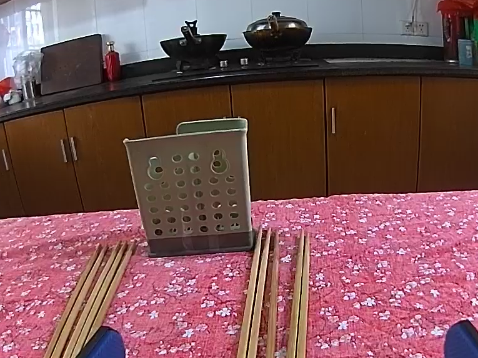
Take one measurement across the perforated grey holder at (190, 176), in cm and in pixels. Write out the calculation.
Real size ~ 12.4 cm
Edges: (136, 191), (249, 183)
Size in the image = sqrt((249 - 136)**2 + (191 - 183)**2) = 113 px
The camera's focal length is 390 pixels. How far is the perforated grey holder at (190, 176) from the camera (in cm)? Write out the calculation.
Distance from the camera = focal length * real size / size in the image = 390 * 12.4 / 113 = 42.8 cm
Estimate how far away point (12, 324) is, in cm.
30.6
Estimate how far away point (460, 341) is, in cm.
9.9
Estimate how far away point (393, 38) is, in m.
1.891
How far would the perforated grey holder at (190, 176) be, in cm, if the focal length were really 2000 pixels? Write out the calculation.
Distance from the camera = focal length * real size / size in the image = 2000 * 12.4 / 113 = 219.5 cm
